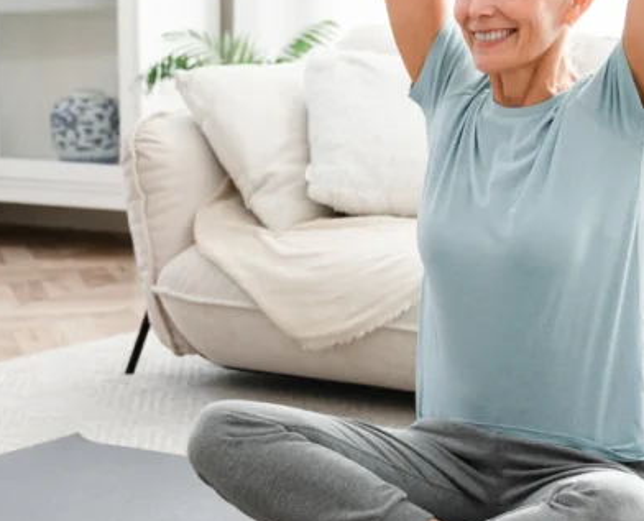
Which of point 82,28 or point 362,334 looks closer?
point 362,334

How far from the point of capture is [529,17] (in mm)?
1892

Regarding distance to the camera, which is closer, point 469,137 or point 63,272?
point 469,137

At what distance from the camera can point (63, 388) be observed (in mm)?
3277

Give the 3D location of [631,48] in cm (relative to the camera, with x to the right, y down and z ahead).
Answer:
(34, -23, 181)

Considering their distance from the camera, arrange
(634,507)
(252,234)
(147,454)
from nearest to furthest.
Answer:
(634,507) → (147,454) → (252,234)

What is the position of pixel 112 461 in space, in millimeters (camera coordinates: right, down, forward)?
(-339, 323, 2682)

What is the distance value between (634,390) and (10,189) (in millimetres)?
3503

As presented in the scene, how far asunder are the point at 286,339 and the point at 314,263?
0.52 feet

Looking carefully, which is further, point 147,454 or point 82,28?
point 82,28

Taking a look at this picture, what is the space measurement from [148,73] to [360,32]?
1174mm

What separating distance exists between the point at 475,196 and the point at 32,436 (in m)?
1.24

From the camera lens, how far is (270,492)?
1.97m

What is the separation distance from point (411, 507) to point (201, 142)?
1.52m

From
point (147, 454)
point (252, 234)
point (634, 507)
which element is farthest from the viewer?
point (252, 234)

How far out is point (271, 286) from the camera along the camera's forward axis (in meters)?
3.05

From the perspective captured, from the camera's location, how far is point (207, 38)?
4.87 metres

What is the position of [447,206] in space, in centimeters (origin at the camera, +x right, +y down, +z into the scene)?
(15, -6, 196)

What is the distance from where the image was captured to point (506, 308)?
1.93 m

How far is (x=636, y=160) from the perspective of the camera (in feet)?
6.14

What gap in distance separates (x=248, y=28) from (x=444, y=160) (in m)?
3.10

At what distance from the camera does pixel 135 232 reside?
10.8 ft

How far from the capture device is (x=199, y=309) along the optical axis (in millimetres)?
3169
